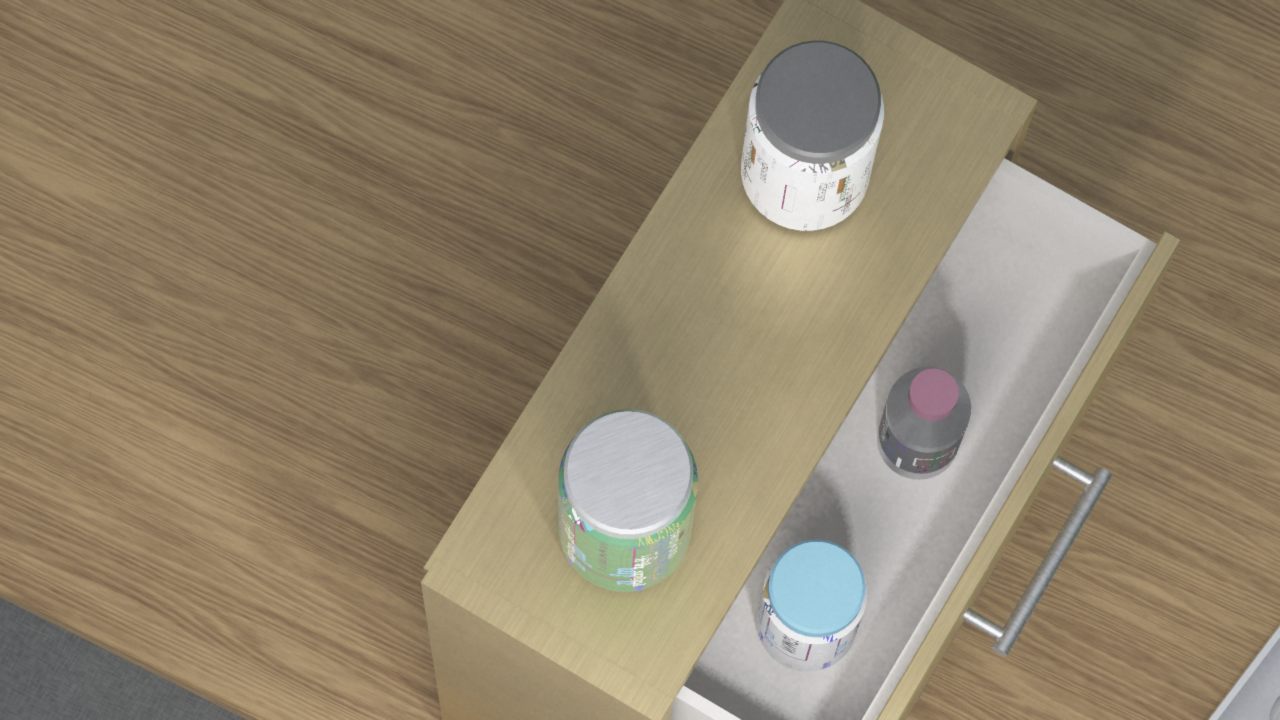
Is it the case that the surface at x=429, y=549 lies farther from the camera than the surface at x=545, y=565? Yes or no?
Yes
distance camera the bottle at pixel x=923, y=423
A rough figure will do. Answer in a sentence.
Relative to the camera, the bottle at pixel x=923, y=423 sits at a depth of 2.3 m.
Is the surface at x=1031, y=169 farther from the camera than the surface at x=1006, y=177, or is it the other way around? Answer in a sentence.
Of the surface at x=1031, y=169 and the surface at x=1006, y=177, the camera is farther from the surface at x=1031, y=169.
